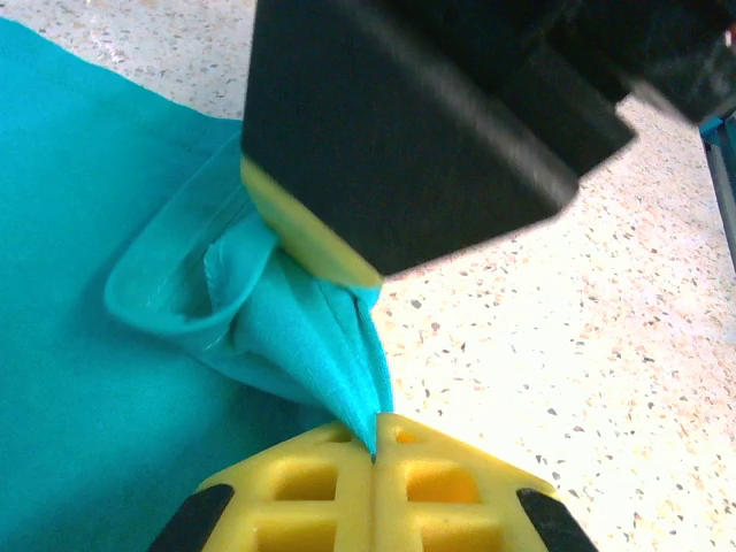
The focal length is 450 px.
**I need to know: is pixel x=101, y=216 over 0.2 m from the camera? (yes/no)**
No

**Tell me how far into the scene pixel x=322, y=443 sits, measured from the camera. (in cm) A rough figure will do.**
Its depth is about 8 cm.

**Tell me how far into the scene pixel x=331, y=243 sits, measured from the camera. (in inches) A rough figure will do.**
That's 3 in.

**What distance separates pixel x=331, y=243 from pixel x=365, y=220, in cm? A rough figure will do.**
I'd say 1 cm.

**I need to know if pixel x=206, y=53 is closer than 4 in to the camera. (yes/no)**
No

